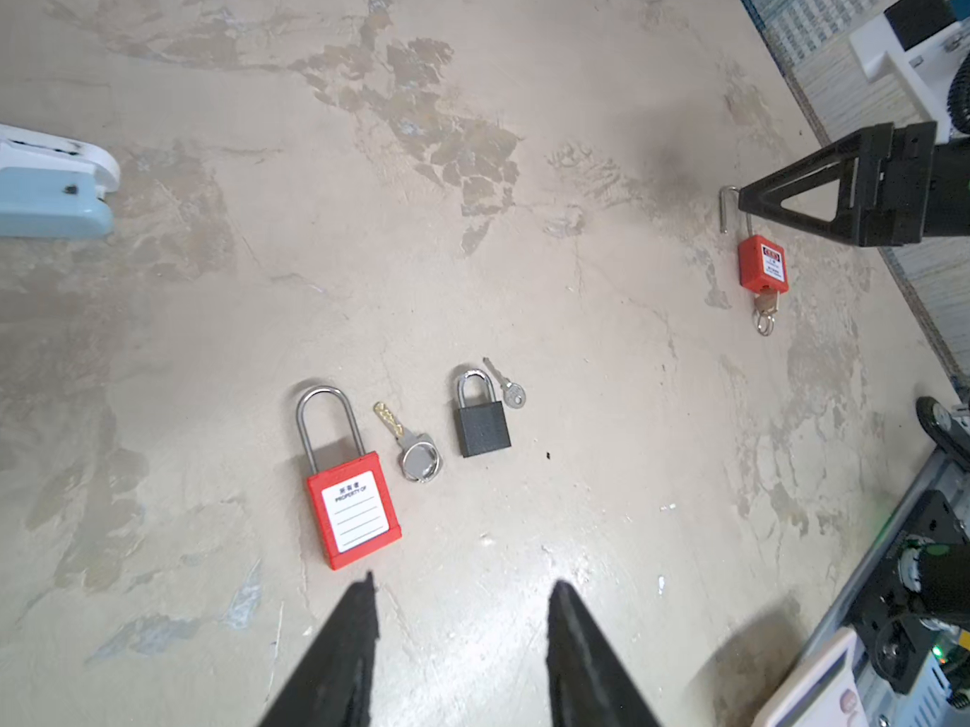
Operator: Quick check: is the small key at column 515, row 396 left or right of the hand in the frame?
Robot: Right
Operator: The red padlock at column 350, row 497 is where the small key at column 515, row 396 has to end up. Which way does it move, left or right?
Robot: Left
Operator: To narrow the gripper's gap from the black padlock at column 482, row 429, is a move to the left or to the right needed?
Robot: Right
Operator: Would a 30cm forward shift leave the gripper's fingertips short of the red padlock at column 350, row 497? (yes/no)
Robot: No
